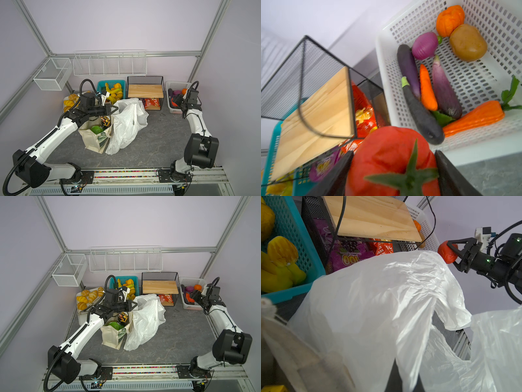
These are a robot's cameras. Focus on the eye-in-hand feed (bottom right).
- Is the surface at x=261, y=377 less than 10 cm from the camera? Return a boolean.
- False
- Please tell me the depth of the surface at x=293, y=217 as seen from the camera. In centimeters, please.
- 25.7 cm
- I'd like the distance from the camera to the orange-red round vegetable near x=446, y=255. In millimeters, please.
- 403 mm
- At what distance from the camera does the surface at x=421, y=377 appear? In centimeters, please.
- 21.2 cm
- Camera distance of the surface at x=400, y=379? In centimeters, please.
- 6.8 cm
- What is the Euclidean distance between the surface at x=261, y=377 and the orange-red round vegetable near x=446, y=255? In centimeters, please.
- 52.0 cm
